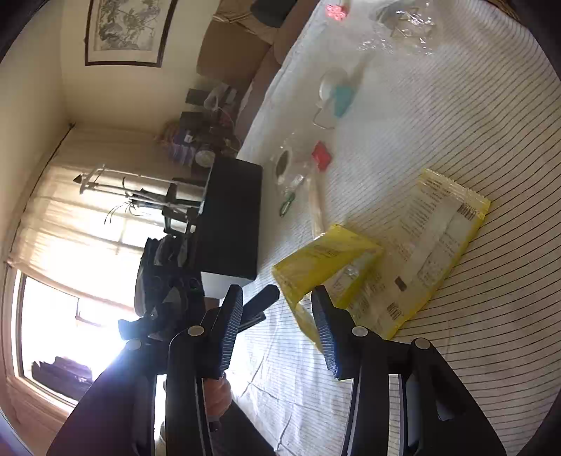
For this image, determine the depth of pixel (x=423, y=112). 12.0 centimetres, roughly.
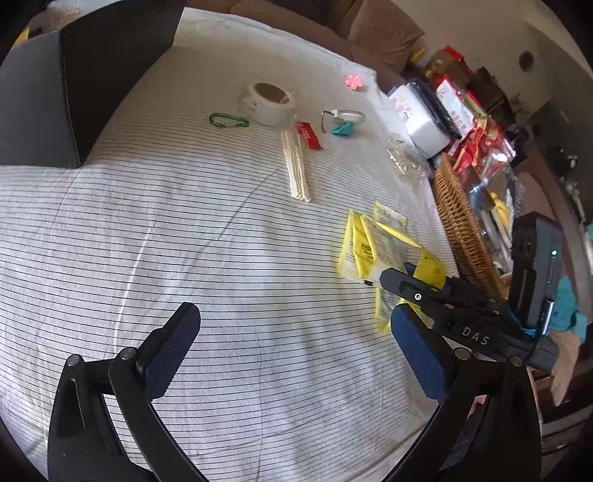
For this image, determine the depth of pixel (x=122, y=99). 14.9 centimetres, roughly.
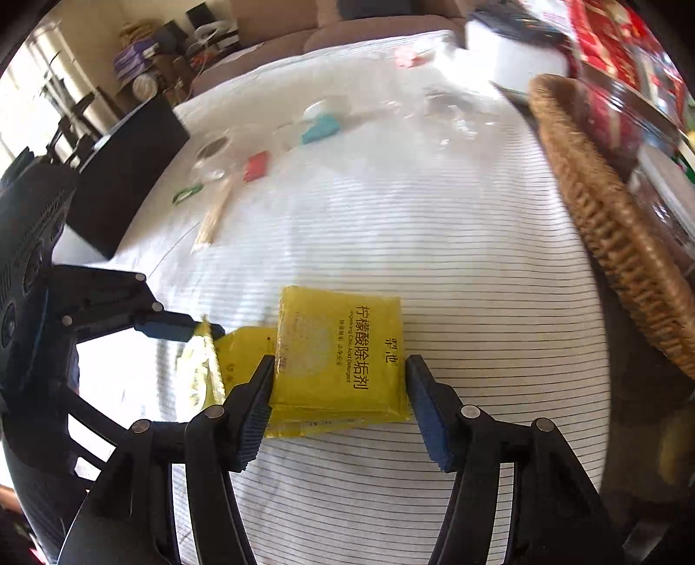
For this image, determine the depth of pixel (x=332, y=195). 20.3 centimetres, roughly.
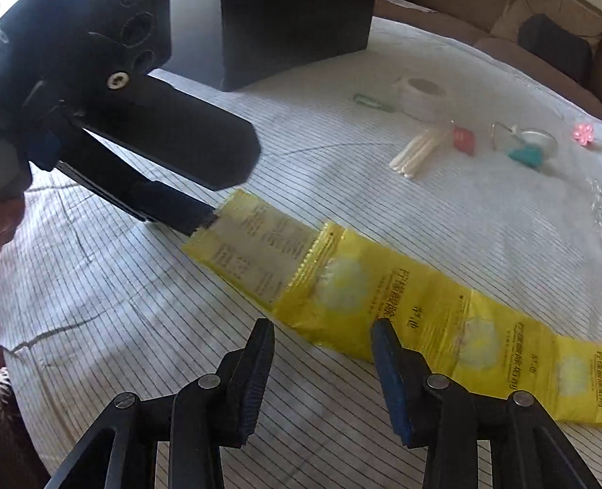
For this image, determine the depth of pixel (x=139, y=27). 10.6 centimetres, roughly.
